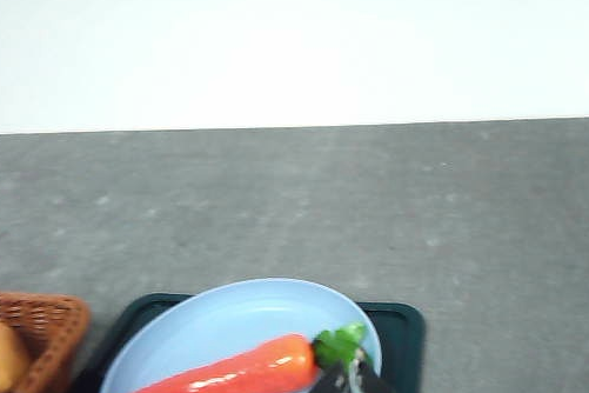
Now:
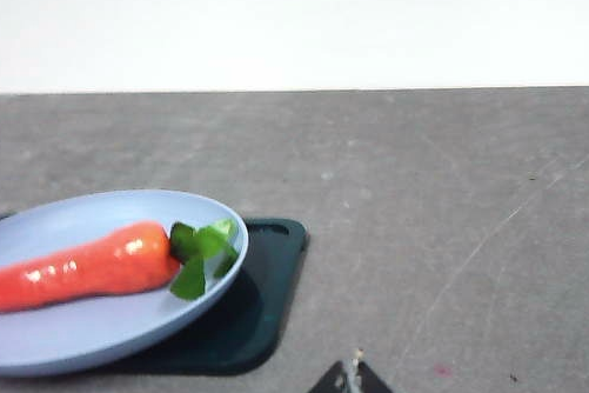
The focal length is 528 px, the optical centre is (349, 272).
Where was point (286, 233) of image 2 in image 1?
[402, 319]
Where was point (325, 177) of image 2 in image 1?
[430, 244]
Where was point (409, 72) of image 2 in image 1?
[503, 104]
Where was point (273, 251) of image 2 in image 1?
[394, 341]
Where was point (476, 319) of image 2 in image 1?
out of view
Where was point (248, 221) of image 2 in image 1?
[368, 308]
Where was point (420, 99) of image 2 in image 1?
[515, 135]
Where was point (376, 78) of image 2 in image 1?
[469, 110]
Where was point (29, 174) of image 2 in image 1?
[159, 238]
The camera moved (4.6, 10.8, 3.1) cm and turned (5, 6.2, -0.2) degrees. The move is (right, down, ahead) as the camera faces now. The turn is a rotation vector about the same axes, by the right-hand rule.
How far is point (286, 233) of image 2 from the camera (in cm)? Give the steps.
Same point in image 1: (402, 319)
Lens distortion: small
Corrected for the turn = (402, 319) rotated by (-5, -6.2, 0.2) degrees = (345, 366)
Disparity in y = 366 - 233 = 133 px
Pixels from centre = 366 - 272 = 94 px
Depth = (focal length * move down - pixels from centre * move ahead) / disparity = (528 * 10.8 - 94 * 3.1) / 133 = (5702.4 - 291.4) / 133 = 5411 / 133 = 40.7 cm
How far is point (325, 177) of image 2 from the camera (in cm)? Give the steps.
Same point in image 1: (430, 244)
Lens distortion: small
Corrected for the turn = (430, 244) rotated by (-5, -6.2, 0.2) degrees = (372, 290)
Disparity in y = 290 - 177 = 113 px
Pixels from centre = 290 - 272 = 18 px
Depth = (focal length * move down - pixels from centre * move ahead) / disparity = (528 * 10.8 - 18 * 3.1) / 113 = (5702.4 - 55.8) / 113 = 5646.6 / 113 = 50.0 cm
